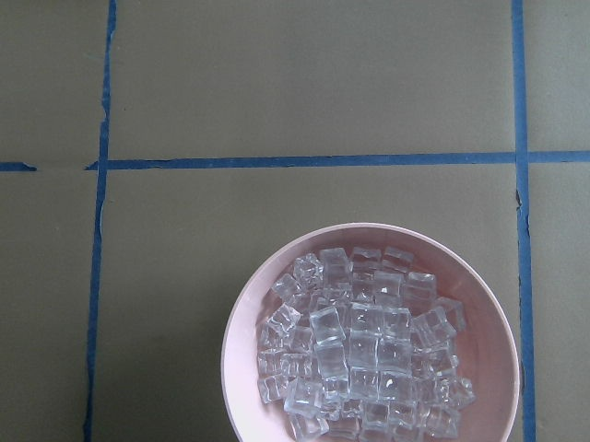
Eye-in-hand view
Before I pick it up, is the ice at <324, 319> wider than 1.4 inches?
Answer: no
